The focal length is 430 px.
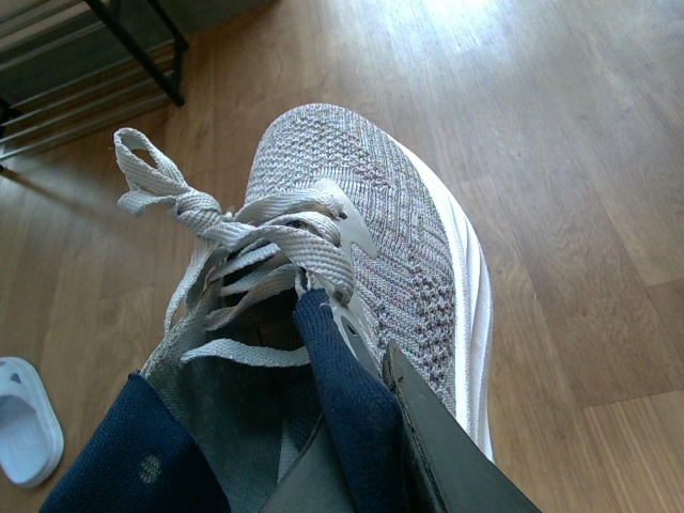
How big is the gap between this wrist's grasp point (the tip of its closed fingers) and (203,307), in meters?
0.05

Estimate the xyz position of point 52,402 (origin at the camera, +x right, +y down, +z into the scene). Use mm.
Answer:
(-491, 240, 716)

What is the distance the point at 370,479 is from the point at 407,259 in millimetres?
94

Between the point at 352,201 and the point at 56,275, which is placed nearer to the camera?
the point at 352,201

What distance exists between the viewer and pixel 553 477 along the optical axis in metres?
0.46

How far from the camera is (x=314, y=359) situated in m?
0.08

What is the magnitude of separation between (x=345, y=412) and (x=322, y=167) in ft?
0.41

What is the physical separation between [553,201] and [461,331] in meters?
0.52

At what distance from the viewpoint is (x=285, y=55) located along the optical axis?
88.4 cm

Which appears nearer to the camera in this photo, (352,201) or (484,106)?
(352,201)

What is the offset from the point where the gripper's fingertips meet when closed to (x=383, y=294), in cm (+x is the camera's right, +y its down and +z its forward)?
(0.5, -1.2, 3.6)

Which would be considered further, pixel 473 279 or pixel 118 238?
pixel 118 238

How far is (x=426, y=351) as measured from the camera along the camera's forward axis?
5.20 inches

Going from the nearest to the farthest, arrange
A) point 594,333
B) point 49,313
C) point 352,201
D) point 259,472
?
point 259,472, point 352,201, point 594,333, point 49,313

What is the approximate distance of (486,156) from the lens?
630 millimetres

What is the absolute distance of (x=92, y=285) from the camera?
80.3 cm

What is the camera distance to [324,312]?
0.275 ft

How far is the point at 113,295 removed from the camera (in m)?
0.78

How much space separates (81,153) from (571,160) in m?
1.04

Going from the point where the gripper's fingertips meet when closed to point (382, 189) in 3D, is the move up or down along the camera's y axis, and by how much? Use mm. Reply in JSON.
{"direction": "up", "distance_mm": 50}

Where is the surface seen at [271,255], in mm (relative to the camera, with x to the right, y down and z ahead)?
(-19, -2, 119)

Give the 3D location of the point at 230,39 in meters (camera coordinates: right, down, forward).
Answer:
(-0.260, -0.518, 0.984)

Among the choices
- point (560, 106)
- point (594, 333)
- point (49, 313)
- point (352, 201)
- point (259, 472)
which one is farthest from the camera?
point (49, 313)

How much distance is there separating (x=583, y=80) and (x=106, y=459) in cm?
76.0

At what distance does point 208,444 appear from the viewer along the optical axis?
4.75 inches

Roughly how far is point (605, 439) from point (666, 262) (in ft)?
0.74

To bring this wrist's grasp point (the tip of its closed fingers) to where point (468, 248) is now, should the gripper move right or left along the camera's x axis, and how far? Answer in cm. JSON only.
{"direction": "right", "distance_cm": 4.1}
